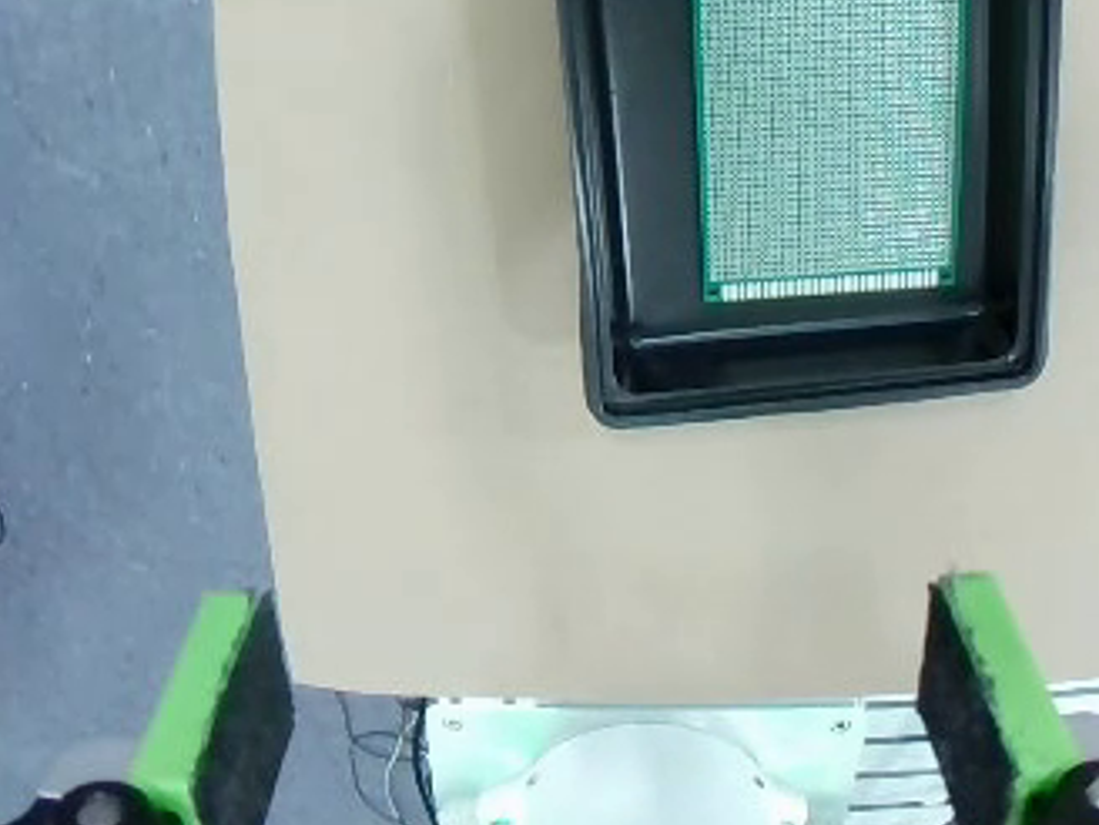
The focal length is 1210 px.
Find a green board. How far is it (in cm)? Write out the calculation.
Location: (829, 11)
Edge pixels: (699, 105), (963, 97)
Span in the image = √((963 - 699)² + (105 - 97)²) = 264 px
Physical span ≈ 8.0 cm
Distance = focal length · physical span / span in the image = 1210 · 8.0 / 264 = 36.7 cm
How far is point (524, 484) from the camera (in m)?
0.40
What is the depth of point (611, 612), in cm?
42.5
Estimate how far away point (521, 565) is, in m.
0.42
